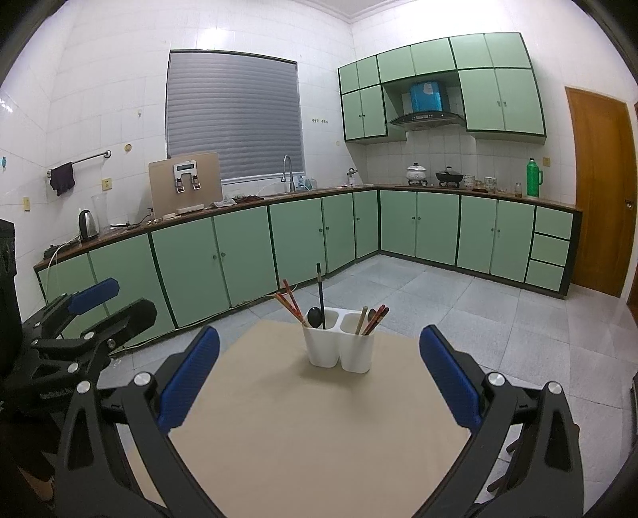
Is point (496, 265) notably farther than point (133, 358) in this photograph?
Yes

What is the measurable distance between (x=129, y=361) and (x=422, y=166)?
3.313 metres

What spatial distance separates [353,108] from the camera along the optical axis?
2.506m

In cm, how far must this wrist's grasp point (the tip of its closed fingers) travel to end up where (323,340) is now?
37.2

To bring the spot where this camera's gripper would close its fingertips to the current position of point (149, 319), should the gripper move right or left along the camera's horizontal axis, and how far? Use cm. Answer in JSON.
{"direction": "left", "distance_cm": 10.7}

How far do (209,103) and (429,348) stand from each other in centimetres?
236.5

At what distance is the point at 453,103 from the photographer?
195.1cm

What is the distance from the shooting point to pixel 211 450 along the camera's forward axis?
306 millimetres

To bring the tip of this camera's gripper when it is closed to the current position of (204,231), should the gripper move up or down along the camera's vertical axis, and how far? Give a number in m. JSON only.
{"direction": "up", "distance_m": 0.228}

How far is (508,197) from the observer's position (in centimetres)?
152.5

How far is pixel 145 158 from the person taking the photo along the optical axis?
4.754ft

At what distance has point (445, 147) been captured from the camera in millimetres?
2238

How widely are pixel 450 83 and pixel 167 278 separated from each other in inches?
121.71

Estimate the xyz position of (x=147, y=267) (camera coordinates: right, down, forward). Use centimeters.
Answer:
(-106.7, 3.9, 124.1)

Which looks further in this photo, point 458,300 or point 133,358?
point 458,300

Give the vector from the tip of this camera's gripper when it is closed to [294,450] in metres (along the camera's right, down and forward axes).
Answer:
(-0.044, 0.284, 0.193)

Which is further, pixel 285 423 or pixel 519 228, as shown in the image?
pixel 519 228

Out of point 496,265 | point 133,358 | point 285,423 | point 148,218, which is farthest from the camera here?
point 496,265

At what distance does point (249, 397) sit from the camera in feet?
1.450

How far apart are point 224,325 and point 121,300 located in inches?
29.52

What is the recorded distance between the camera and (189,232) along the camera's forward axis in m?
1.390

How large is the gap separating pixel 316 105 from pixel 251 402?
2.858 meters

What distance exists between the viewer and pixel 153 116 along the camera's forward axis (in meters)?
1.378

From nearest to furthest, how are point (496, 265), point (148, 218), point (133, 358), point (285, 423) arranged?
point (285, 423)
point (133, 358)
point (148, 218)
point (496, 265)

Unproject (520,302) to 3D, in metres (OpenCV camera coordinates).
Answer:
(1.585, 0.324, 1.428)

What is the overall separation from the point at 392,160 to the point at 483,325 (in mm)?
2262

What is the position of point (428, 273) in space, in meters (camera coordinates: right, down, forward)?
(1.023, 0.112, 2.146)
